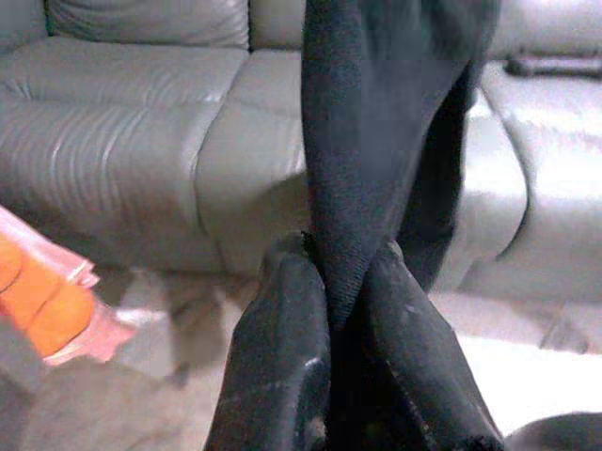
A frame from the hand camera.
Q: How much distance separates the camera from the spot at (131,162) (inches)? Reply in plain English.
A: Measured from the camera, the spot at (131,162) is 23.5 in away.
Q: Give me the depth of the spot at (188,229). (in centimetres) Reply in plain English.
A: The z-distance from the camera to the spot at (188,229) is 65.4 cm.
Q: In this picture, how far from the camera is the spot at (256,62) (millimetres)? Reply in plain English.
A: In camera coordinates, the spot at (256,62) has a depth of 847 mm.
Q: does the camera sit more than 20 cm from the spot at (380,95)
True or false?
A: false
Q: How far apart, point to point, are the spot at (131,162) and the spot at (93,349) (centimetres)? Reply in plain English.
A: The distance separating the spot at (131,162) and the spot at (93,349) is roughly 28.2 cm.
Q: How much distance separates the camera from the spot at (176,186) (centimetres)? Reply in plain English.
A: In camera coordinates, the spot at (176,186) has a depth of 59.4 cm.
